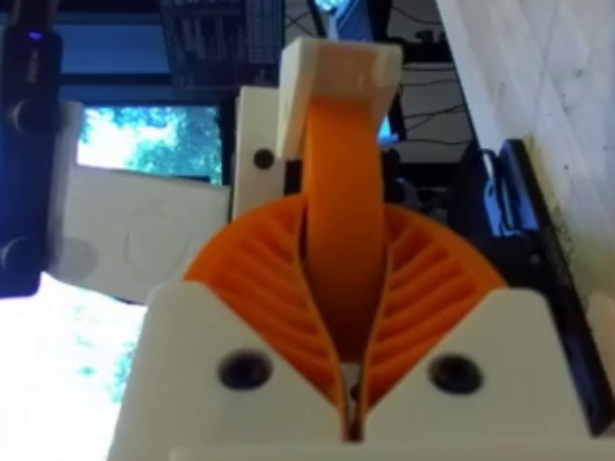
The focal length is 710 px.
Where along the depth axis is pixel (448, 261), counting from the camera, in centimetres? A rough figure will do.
15 cm

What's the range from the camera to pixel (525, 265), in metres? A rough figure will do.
0.43 m

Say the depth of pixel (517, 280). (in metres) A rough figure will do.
0.43 m

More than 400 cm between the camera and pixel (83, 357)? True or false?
False

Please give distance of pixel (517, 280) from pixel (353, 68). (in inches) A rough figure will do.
12 in

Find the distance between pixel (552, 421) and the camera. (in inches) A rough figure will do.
4 in

